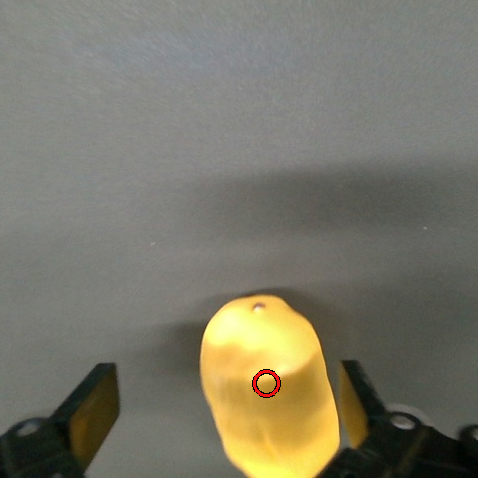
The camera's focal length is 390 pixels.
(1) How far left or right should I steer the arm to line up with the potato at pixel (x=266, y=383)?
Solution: Probably 1.5cm to the right.
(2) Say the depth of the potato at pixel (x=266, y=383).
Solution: Roughly 15.5cm from the viewpoint.
